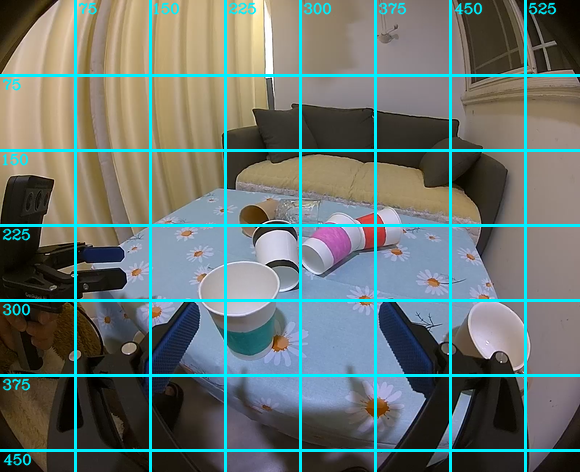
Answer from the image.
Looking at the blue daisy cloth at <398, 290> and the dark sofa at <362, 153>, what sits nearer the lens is the blue daisy cloth.
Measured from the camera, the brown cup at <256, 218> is 46.4 centimetres away.
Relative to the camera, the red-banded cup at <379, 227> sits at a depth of 36.2 centimetres.
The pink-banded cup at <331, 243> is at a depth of 32.4 centimetres.
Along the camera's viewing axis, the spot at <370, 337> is 23.6 centimetres out.
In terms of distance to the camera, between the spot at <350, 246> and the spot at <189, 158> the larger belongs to the spot at <189, 158>.
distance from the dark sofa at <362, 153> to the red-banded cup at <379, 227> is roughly 102.5 centimetres
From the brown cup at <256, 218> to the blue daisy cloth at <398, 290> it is 31.1 centimetres.
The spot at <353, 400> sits 16.9 centimetres from the camera.
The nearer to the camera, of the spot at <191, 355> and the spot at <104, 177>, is the spot at <191, 355>.
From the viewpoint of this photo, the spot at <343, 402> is 16.9 centimetres away.
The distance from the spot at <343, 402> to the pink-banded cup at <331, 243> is 21.7 centimetres.
